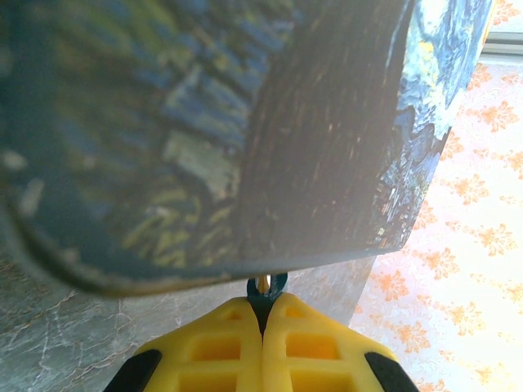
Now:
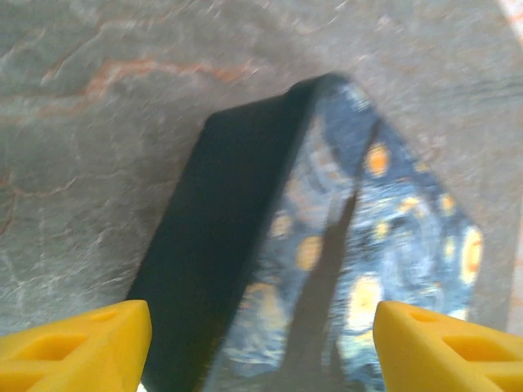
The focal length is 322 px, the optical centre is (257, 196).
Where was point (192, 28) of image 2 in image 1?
out of view
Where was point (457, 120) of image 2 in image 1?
out of view
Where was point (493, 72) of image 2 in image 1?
out of view
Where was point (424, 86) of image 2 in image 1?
out of view
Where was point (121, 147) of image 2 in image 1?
out of view
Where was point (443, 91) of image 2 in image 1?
out of view
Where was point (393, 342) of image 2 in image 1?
on the gripper
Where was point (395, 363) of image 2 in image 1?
on the gripper
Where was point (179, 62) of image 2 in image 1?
out of view
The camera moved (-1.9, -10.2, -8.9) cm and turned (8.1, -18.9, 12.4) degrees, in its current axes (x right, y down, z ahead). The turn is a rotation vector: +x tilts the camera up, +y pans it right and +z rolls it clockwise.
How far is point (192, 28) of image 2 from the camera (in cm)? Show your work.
In image 1: out of view, so can't triangulate
Depth by eye ≈ 15.2 cm
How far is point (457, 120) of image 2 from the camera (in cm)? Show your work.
In image 1: out of view, so can't triangulate
Depth by eye ≈ 34.6 cm
